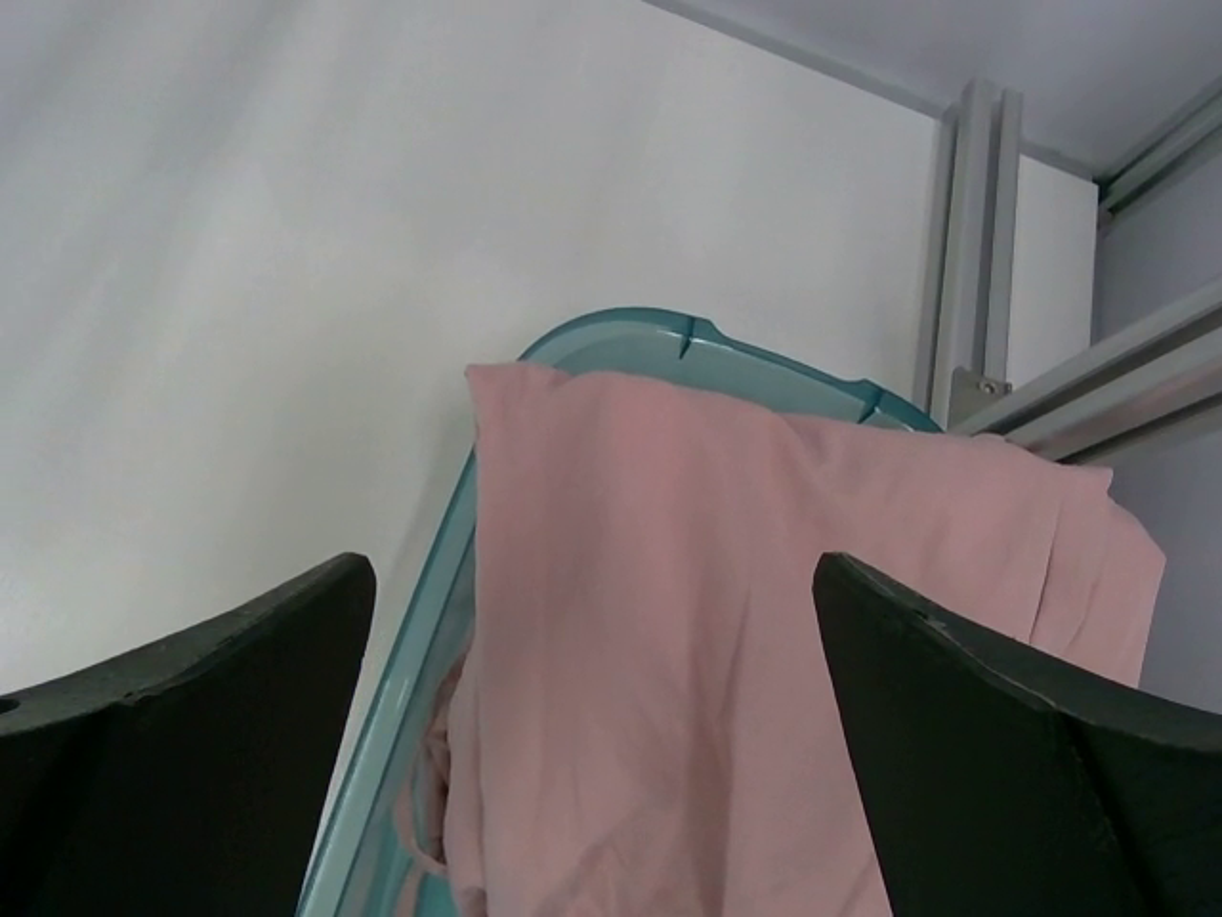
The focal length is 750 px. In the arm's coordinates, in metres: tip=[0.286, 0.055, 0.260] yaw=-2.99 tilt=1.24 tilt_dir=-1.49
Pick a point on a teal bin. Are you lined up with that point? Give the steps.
Teal bin: pixel (358, 868)
Where the gripper would land if lowered vertically: (525, 648)
Offset right in the picture ≈ -0.056 m
Offset up in the picture ≈ -0.078 m
Picture right, in the arm's axes = (cos(yaw), sin(yaw)) = (cos(-2.99), sin(-2.99)) = (-0.989, -0.151)
Picture up, in the arm's axes = (-sin(yaw), cos(yaw)) = (0.151, -0.989)
Move = offset right × picture right + offset up × picture up = -0.056 × (-0.989, -0.151) + (-0.078) × (0.151, -0.989) = (0.044, 0.086) m
Goal = tip + move = (0.286, 0.055) + (0.044, 0.086) = (0.330, 0.141) m
Length of the move = √(0.044² + 0.086²) = 0.097 m
Lined up (within 0.02 m)? 0.097 ≥ 0.02, so no
